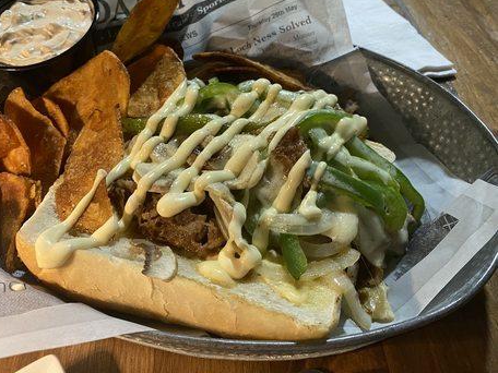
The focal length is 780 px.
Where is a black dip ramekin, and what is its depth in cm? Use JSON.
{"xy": [54, 63], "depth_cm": 42.3}
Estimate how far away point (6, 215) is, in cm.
38.6
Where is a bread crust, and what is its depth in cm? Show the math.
Pixel: (178, 292)
Edges: (16, 247), (329, 329)
Apparent size = √((329 − 16)² + (329 − 247)²) = 324 px
True size ≈ 14.4 cm
Distance from the camera = focal length × true size / apparent size = 780 × 14.4 / 324 = 34.7 cm
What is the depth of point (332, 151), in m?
0.373
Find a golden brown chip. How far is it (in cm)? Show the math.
Pixel: (87, 166)
Edges: (74, 228), (108, 110)
Apparent size = √((108 − 74)² + (228 − 110)²) = 123 px
True size ≈ 6.1 cm
Distance from the camera = focal length × true size / apparent size = 780 × 6.1 / 123 = 38.7 cm
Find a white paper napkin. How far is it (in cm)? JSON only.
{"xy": [386, 27], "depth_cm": 51.0}
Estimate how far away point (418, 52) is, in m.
0.484
